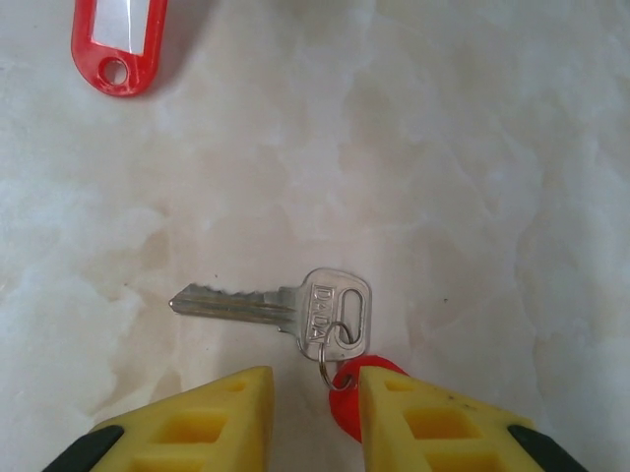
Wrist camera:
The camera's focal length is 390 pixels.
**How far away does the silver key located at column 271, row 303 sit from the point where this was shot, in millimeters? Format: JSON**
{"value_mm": 106}

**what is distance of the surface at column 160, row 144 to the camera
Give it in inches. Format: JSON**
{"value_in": 4.2}

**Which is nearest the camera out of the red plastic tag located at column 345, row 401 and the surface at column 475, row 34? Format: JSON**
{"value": "red plastic tag located at column 345, row 401"}

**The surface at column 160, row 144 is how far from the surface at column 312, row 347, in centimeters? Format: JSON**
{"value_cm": 6.9}

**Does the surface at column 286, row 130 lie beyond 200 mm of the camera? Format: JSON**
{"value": false}

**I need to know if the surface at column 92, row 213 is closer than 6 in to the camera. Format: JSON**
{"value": true}

